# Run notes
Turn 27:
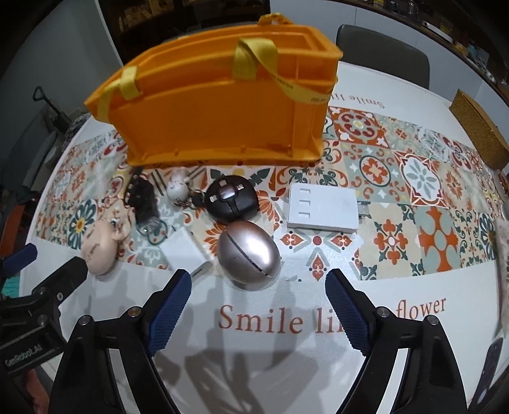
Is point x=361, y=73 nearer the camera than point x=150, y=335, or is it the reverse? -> point x=150, y=335
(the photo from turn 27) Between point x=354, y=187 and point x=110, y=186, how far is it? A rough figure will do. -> 14 inches
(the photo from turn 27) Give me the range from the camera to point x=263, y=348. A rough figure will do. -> 6 inches
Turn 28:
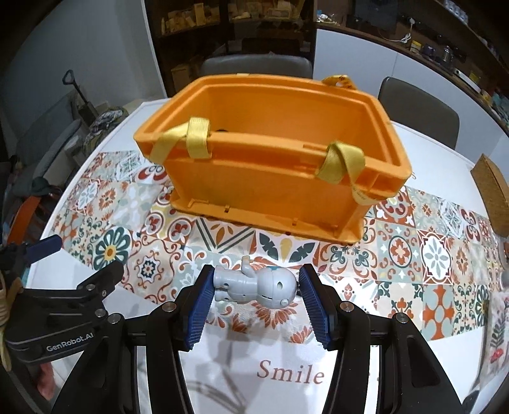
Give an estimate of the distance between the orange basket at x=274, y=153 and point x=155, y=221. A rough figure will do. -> 9 inches
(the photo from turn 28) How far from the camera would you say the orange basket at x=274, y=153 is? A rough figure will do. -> 6 inches
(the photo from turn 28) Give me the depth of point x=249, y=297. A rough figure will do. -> 4 inches
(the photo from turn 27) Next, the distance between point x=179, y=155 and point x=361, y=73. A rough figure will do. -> 21 inches
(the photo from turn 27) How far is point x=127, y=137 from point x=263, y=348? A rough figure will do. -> 12 inches
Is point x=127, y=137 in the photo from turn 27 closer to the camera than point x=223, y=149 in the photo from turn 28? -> no
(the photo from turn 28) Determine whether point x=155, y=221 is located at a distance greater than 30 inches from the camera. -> no
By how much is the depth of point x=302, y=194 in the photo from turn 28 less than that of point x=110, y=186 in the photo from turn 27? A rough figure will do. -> 2 inches
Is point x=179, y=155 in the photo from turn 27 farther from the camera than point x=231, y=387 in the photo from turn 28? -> yes
